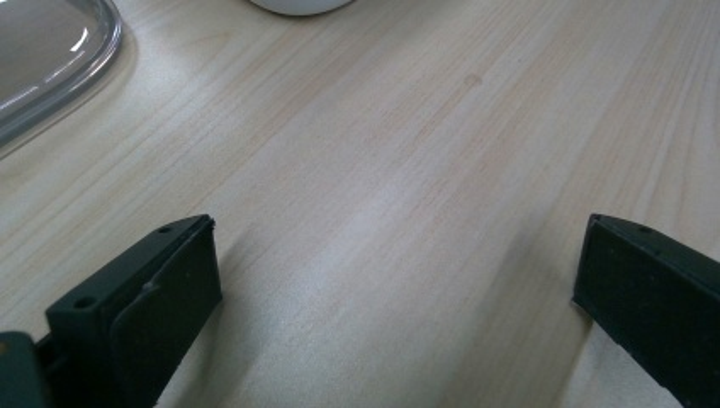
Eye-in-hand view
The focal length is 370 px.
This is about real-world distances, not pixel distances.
What distance is there between the point at (681, 228) and the point at (177, 135)? Use a full sentence.

The distance from the point at (681, 228) to the point at (177, 135) is 15.5 cm.

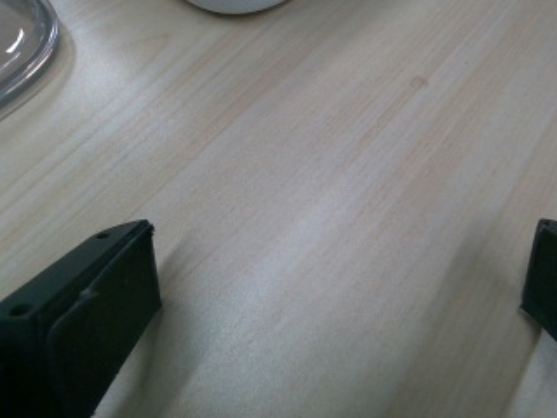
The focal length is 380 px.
What distance is there between the point at (162, 46) and the point at (342, 235)? Use a full sentence.

The distance from the point at (162, 46) to the point at (342, 235) is 9.7 cm.

